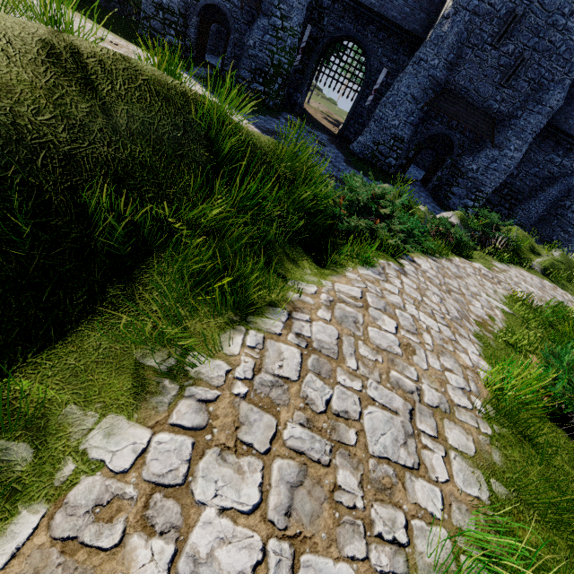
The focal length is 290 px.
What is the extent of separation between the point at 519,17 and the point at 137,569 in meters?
29.5

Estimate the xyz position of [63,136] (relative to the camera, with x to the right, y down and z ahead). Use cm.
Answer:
(-184, -124, 236)

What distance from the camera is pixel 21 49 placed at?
2.46 metres

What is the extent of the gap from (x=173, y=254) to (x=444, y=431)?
3.08 m

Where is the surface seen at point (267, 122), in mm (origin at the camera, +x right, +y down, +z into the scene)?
(-1340, -11433, 19938)

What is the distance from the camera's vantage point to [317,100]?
174 ft

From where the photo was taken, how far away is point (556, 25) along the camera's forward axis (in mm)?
18188

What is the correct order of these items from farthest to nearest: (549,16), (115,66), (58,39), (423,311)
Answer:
(549,16), (423,311), (115,66), (58,39)

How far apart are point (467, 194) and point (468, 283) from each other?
855 inches

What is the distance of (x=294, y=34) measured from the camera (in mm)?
21219

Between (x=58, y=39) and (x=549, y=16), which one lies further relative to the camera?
(x=549, y=16)

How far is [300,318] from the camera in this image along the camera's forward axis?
116 inches

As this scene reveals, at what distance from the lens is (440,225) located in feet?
30.6

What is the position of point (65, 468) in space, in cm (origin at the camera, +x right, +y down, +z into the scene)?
(-123, 100, 159)

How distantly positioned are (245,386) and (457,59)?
2739cm

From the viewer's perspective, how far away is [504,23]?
1859 cm

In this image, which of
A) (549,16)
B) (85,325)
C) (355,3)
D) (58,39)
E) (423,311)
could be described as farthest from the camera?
(355,3)

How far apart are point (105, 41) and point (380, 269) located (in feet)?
72.5

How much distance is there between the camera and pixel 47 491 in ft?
4.96

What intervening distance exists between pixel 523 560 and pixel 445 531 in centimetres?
67

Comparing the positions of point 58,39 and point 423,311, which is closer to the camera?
point 58,39

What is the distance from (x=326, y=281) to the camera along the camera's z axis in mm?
3859

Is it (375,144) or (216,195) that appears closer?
(216,195)
